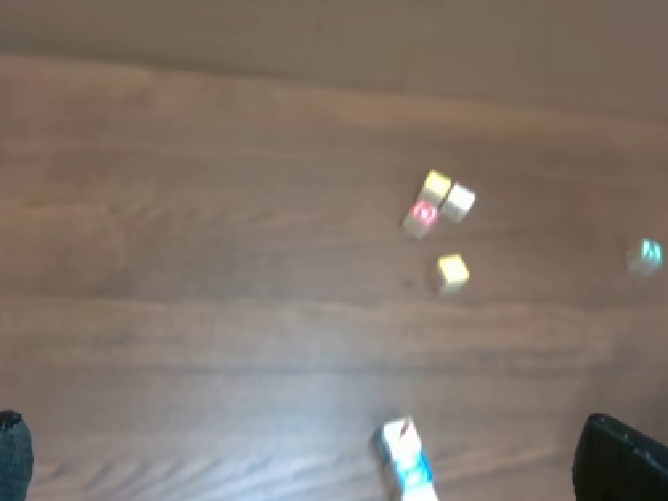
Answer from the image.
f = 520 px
Of the spot at pixel column 138, row 281 and the spot at pixel column 427, row 42, the one farther from the camera is the spot at pixel column 427, row 42.
The distance of the spot at pixel column 92, row 344 from the spot at pixel column 37, row 469 is about 44.8 cm.
The spot at pixel column 92, row 344 lies at roughly 49.1 cm from the camera.
The distance from the camera to the spot at pixel column 37, row 469 is 8.7 cm.
